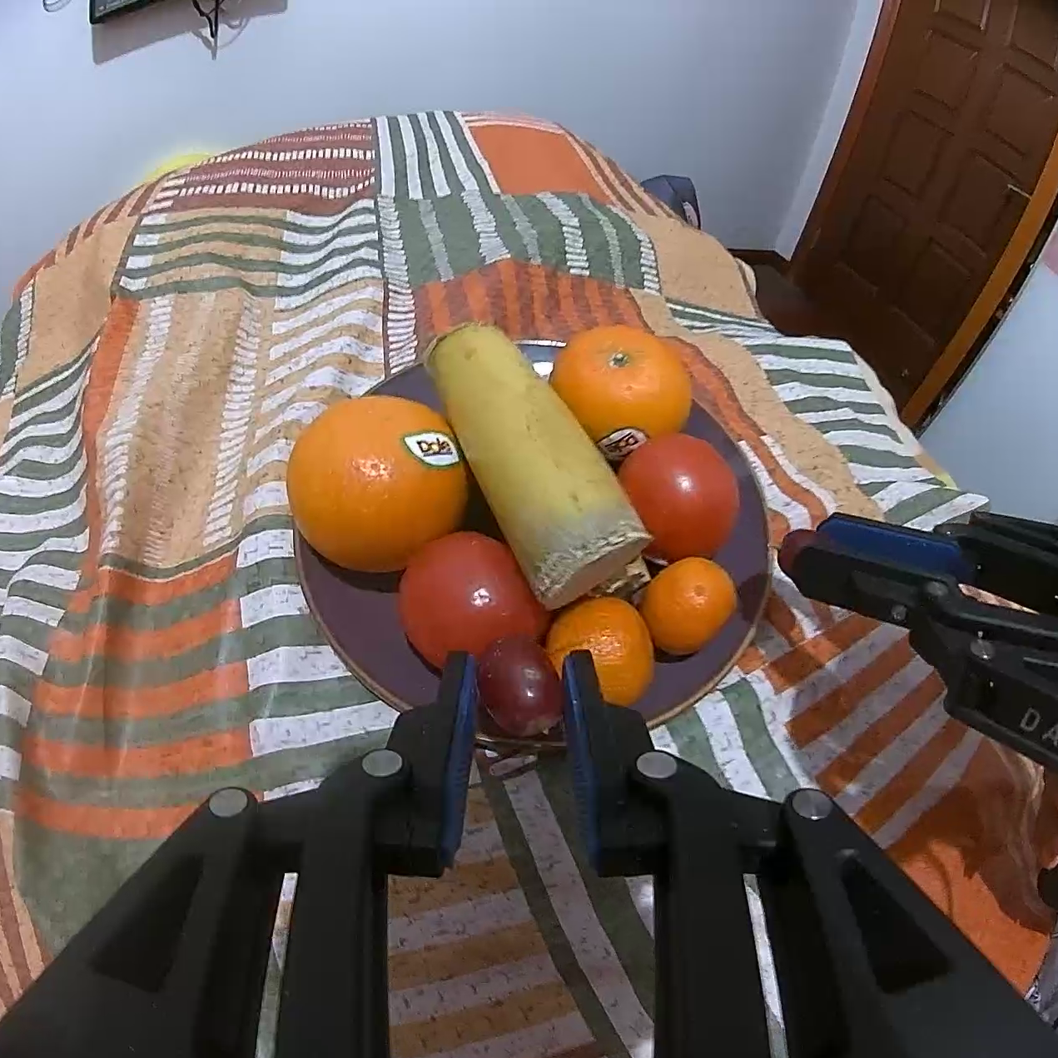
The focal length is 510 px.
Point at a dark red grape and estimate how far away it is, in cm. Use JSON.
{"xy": [519, 685], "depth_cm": 11.6}
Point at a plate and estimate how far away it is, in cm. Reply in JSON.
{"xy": [355, 608], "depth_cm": 17.3}
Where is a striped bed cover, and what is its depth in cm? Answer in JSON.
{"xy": [147, 500], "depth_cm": 18.4}
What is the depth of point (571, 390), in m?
0.20
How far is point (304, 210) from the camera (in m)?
0.32
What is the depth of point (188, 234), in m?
0.26
